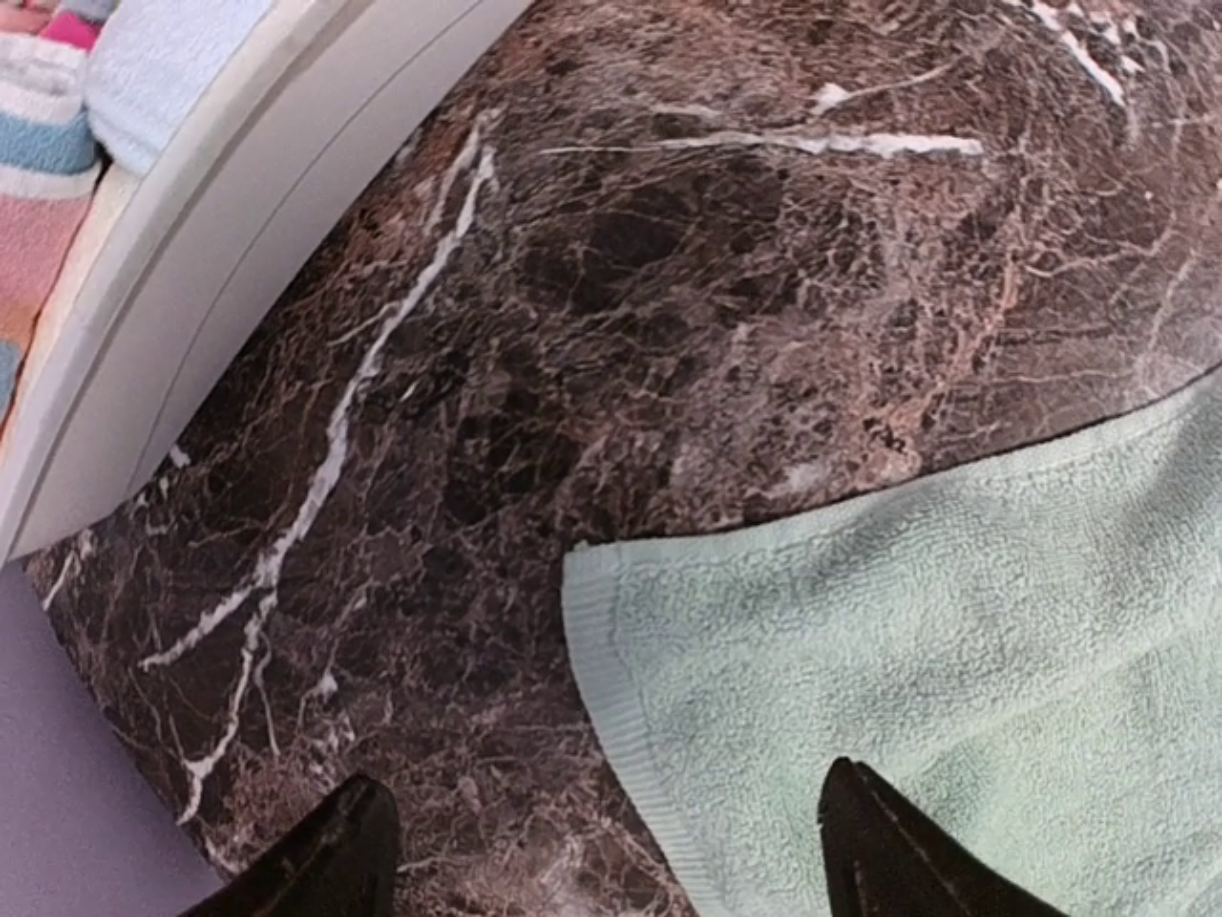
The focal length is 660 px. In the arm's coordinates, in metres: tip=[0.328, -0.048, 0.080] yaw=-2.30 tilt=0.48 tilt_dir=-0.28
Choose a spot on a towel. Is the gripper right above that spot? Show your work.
Towel: pixel (995, 631)
Spot straight below the gripper: (667, 676)
Error right in the image: about 0.083 m
Error up in the image: about 0.010 m
Image right, in the arm's axes = (cos(yaw), sin(yaw)) = (cos(-2.30), sin(-2.30)) = (-0.666, -0.746)
Image up, in the arm's axes = (-sin(yaw), cos(yaw)) = (0.746, -0.666)
Move = error right * image right + error up * image up = 0.083 * (-0.666, -0.746) + 0.010 * (0.746, -0.666) = (-0.048, -0.069) m
Target = tip + move = (0.328, -0.048) + (-0.048, -0.069) = (0.280, -0.117) m
Length of the move = sqrt((-0.048)^2 + (-0.069)^2) = 0.084 m
Lined up (within 0.02 m)? 0.084 >= 0.02, so no
